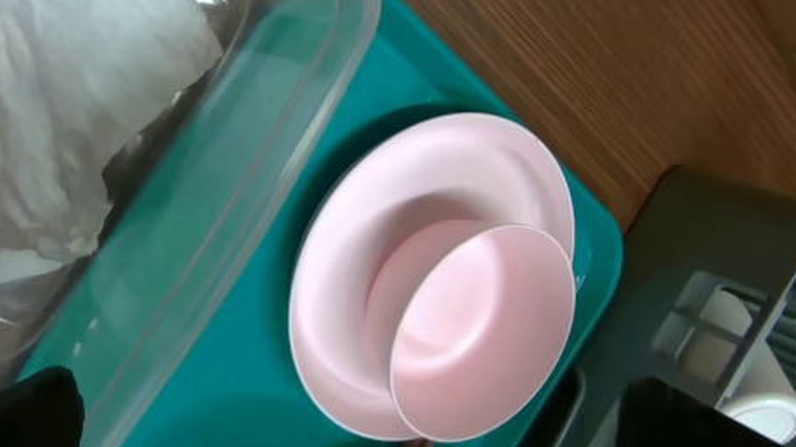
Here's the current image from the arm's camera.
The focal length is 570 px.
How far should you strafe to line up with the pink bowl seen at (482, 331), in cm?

8.0 cm to the right

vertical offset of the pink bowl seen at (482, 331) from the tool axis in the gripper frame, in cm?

15.0 cm down

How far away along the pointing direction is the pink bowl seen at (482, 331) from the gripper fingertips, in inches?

about 7.9 in

